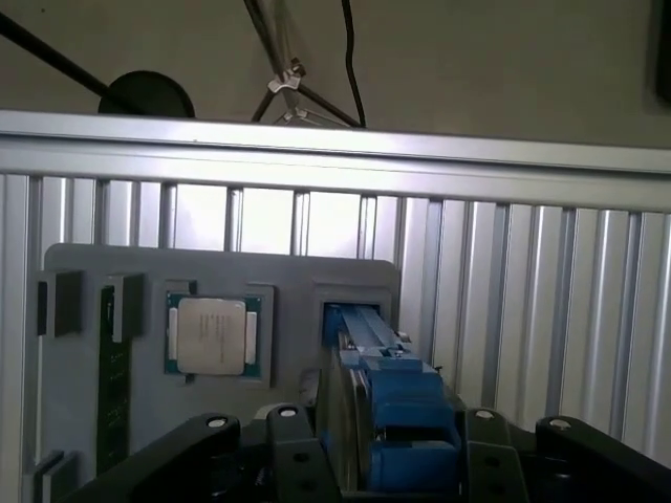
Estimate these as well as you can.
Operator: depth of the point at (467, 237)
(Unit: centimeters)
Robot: ~25.2 centimeters
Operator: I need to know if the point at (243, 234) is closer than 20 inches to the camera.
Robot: Yep
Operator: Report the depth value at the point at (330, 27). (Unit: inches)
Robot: ~41.4 inches
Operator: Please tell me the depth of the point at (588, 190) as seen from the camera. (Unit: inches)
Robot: ~10.0 inches
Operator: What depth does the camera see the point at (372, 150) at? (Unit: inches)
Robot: ~9.9 inches
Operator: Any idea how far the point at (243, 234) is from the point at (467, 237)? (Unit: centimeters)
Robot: ~13.5 centimeters
